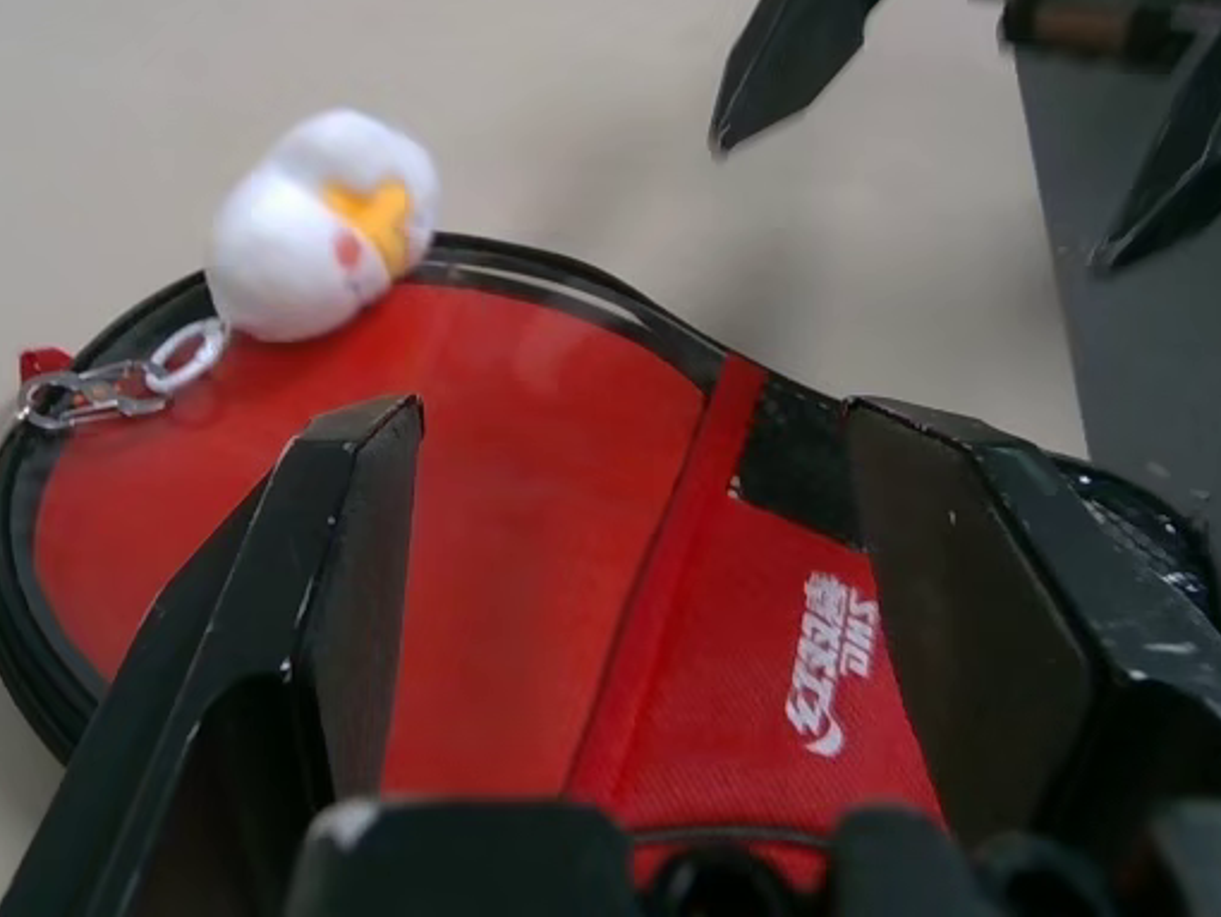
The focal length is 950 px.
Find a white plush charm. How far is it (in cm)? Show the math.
Location: (331, 221)
Edge pixels: (227, 323), (410, 140)
Span in pixels = sqrt((410 - 227)^2 + (323 - 140)^2) = 259 px
Physical span ≈ 6.9 cm
Distance from the camera = focal length * physical span / span in pixels = 950 * 6.9 / 259 = 25.3 cm
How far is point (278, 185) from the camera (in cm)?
23.6
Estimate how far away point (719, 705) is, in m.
0.178
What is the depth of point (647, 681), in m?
0.181
